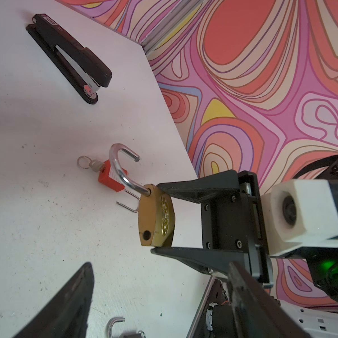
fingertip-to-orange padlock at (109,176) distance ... 255 mm.
